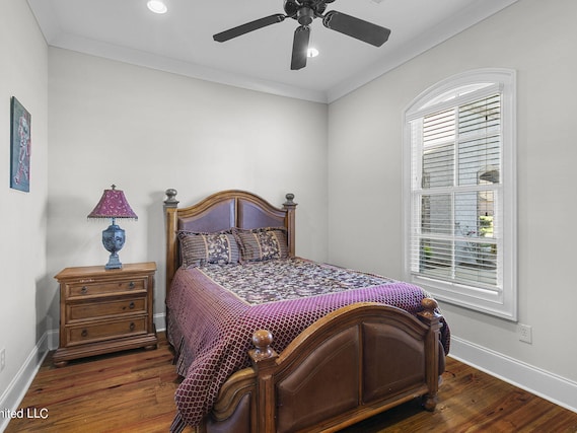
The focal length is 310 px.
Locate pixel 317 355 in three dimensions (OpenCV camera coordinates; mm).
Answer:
(148, 702, 1587)

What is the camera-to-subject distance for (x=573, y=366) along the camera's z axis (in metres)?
2.04

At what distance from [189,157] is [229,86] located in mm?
1013

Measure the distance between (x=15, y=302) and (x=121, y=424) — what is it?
1105mm

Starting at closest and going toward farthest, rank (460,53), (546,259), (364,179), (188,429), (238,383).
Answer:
(238,383), (188,429), (546,259), (460,53), (364,179)

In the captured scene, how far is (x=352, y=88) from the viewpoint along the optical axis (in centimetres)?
394

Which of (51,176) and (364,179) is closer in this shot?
(51,176)

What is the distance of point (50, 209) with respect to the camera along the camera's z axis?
9.51 ft

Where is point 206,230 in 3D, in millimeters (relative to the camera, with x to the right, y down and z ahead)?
(-913, 157, 3467)

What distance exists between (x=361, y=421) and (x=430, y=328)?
697 millimetres

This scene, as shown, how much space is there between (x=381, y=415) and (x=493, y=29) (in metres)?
2.92

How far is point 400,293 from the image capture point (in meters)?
2.04

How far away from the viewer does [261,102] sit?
3.97 meters

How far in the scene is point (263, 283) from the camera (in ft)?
7.64

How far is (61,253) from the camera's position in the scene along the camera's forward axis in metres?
2.93

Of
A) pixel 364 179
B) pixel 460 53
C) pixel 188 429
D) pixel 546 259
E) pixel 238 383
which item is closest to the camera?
pixel 238 383

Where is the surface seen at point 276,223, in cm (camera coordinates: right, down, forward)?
(-15, 9, 391)

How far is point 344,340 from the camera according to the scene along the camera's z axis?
1.67 meters

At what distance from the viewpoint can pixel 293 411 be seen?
59.3 inches

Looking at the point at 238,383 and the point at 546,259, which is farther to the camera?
the point at 546,259

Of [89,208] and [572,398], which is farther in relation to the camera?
[89,208]

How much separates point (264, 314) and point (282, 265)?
150 cm

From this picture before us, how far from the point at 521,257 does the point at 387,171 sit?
152cm
